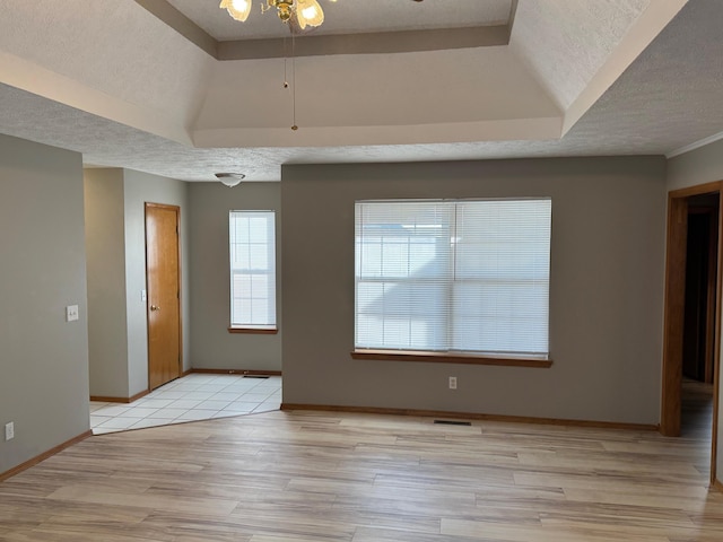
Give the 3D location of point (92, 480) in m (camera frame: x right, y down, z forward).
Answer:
(-1.82, 1.42, 3.49)

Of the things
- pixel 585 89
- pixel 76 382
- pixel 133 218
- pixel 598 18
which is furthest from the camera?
pixel 133 218

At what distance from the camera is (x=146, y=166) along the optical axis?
4.97m

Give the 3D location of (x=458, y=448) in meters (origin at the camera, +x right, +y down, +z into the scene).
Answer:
(0.75, 1.38, 4.00)

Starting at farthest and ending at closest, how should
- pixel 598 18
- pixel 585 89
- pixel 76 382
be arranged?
pixel 76 382
pixel 585 89
pixel 598 18

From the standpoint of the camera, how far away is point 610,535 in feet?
9.23

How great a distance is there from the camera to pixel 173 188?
19.8 ft

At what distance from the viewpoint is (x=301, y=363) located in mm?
4906

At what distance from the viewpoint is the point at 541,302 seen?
4512mm

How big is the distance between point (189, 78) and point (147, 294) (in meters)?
2.87

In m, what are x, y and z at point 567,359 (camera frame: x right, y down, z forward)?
(1.78, 0.77, 4.47)

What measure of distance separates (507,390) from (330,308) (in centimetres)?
176

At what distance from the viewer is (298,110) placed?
3705mm

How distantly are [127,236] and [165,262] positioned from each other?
30.3 inches

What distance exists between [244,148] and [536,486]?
3.14 meters

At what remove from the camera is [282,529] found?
288cm

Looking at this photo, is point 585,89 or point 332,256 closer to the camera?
point 585,89

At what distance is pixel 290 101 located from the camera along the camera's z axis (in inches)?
145

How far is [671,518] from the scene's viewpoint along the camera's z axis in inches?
117

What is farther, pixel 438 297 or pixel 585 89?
pixel 438 297

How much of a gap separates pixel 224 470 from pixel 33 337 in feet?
5.51

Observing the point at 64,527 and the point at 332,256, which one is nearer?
the point at 64,527

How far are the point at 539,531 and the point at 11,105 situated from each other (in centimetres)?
365
